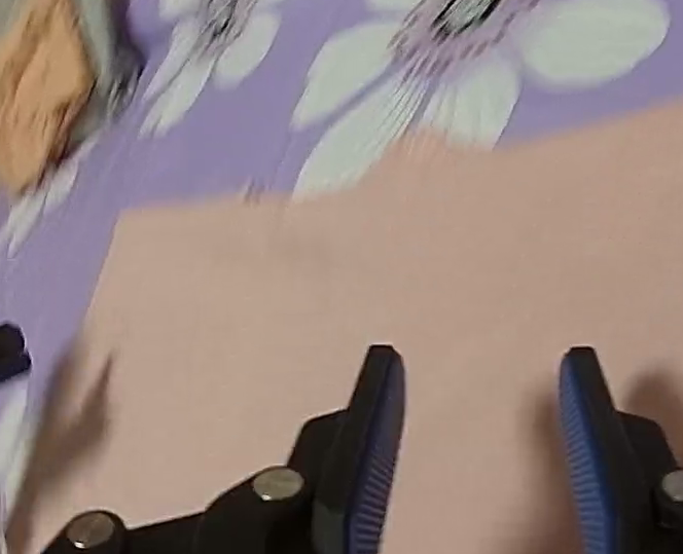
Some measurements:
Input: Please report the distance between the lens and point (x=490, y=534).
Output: approx. 0.175 metres
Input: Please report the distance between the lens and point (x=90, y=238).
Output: approx. 0.517 metres
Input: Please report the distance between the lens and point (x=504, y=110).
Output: approx. 0.265 metres
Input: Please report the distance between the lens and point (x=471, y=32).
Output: approx. 0.309 metres
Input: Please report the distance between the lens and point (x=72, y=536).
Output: approx. 0.079 metres
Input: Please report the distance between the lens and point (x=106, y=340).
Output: approx. 0.392 metres
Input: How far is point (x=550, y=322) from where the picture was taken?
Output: approx. 0.193 metres
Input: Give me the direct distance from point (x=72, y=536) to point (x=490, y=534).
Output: approx. 0.132 metres
